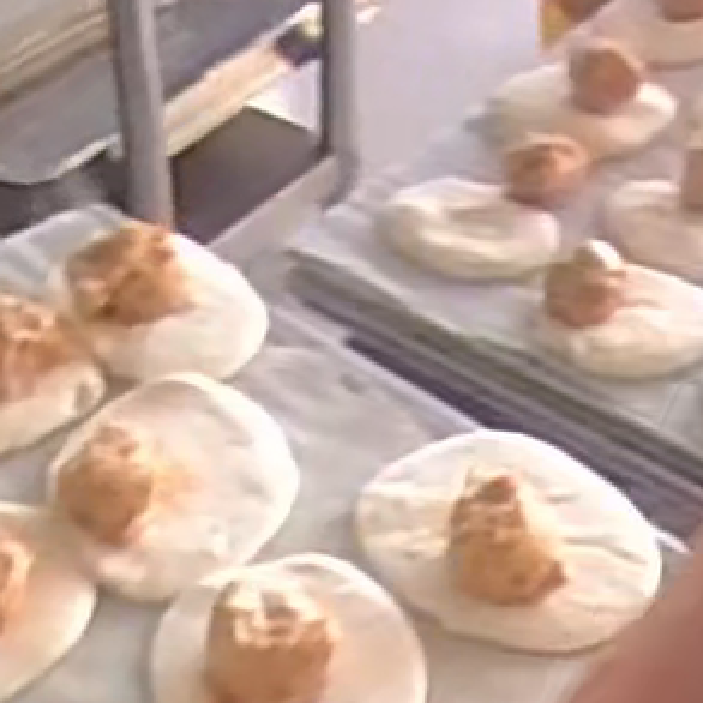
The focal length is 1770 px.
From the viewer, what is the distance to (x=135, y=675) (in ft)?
1.936

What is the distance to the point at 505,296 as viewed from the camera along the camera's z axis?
877 mm

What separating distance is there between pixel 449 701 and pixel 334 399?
0.511ft

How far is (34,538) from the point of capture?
611 mm

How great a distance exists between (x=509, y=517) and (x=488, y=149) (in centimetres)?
41.4

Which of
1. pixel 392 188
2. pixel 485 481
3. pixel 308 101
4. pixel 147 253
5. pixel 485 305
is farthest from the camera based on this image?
pixel 308 101

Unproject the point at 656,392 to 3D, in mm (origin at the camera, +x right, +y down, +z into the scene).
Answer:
(141, 19, 827)

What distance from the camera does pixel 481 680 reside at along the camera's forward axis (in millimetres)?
583

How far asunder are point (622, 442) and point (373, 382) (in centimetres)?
18.3

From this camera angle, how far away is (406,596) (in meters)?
0.607

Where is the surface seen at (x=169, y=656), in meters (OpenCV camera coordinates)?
(-0.061, 0.102, 0.587)

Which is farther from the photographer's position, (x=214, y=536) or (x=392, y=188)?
(x=392, y=188)

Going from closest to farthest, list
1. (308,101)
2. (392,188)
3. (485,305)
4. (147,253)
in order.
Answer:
(147,253), (485,305), (392,188), (308,101)

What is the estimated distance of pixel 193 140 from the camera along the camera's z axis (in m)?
2.060

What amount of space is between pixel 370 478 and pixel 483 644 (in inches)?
3.63

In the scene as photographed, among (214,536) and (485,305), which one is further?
(485,305)

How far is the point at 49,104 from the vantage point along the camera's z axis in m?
2.237

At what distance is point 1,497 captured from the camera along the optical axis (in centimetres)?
65.1

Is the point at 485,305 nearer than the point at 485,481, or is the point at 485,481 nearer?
the point at 485,481

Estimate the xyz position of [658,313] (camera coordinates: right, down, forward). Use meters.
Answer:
(0.145, -0.018, 0.851)

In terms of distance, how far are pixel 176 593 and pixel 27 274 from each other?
7.96 inches

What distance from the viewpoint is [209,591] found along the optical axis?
601 mm

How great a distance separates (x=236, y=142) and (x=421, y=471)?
1.625 meters
